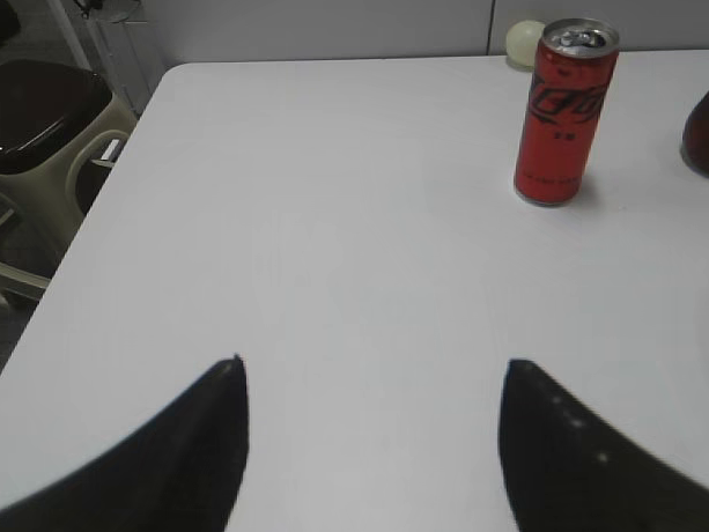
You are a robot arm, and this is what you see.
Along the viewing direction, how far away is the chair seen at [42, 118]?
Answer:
41.0 in
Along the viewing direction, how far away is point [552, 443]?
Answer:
3.6 in
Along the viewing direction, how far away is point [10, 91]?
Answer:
43.5 in
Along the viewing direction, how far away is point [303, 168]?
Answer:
21.4 in
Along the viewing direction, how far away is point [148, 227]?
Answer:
19.7 in
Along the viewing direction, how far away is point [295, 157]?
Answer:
21.9 in
